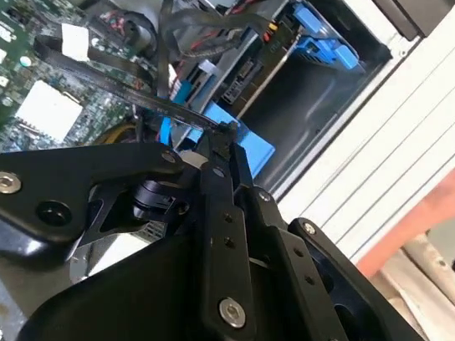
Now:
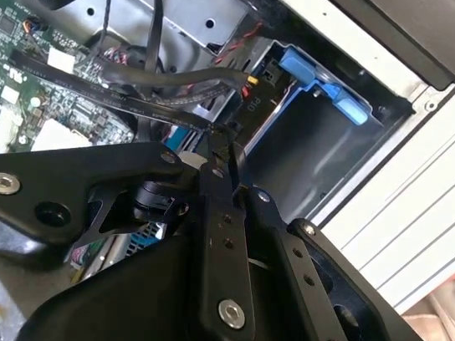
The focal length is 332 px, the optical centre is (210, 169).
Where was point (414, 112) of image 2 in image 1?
[391, 57]
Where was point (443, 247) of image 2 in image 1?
[383, 206]
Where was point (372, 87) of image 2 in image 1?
[362, 36]
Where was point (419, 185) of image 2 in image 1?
[366, 151]
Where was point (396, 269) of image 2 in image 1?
[347, 228]
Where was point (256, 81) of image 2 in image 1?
[276, 27]
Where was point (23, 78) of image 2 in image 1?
[12, 36]
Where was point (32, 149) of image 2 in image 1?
[17, 113]
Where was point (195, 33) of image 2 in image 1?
out of view
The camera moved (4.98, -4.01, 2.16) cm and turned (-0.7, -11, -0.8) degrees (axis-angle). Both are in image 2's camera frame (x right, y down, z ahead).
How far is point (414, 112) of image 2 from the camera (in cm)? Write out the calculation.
Match in image 1: (391, 57)
Lens distortion: small
Without the rotation = (391, 57) rotated by (0.7, 11, 0.8) degrees = (488, 40)
Disparity in x = 488 − 414 = 74 px
Pixels from centre = 488 − 210 = 278 px
Depth = (focal length × move right − pixels from centre × move ahead) / disparity = (332 × 4.98 − 278 × 2.16) / 74 = (1653.36 − 600.48) / 74 = 1052.88 / 74 = 14.2 cm
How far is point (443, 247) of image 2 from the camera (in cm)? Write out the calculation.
Match in image 1: (383, 206)
Lens distortion: small
Without the rotation = (383, 206) rotated by (0.7, 11, 0.8) degrees = (473, 210)
Disparity in y = 210 − 247 = -37 px
Pixels from centre = 210 − 169 = 41 px
Depth = (focal length × move down − pixels from centre × move ahead) / disparity = (332 × (-4.01) − 41 × 2.16) / (-37) = (-1331.32 − 88.56) / (-37) = -1419.88 / (-37) = 38.4 cm
